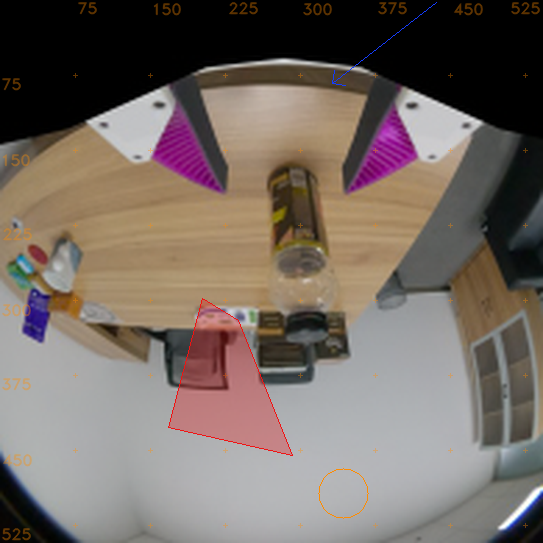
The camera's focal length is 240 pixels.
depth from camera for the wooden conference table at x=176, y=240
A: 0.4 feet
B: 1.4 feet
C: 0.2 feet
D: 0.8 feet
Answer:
B
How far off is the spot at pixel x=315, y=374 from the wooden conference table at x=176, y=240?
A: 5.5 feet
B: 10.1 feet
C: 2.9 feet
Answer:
A
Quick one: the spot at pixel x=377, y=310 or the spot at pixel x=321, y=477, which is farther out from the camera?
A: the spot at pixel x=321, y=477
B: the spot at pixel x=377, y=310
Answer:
B
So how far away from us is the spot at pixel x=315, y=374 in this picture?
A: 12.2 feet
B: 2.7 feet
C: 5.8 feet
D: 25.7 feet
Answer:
C
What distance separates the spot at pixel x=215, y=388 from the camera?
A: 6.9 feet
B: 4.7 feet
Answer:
B
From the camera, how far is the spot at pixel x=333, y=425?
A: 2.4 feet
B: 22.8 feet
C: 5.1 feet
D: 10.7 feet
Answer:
C
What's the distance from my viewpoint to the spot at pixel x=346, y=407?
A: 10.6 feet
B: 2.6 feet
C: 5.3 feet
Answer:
C
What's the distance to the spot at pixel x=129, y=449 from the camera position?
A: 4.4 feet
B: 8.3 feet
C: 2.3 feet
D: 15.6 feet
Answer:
A
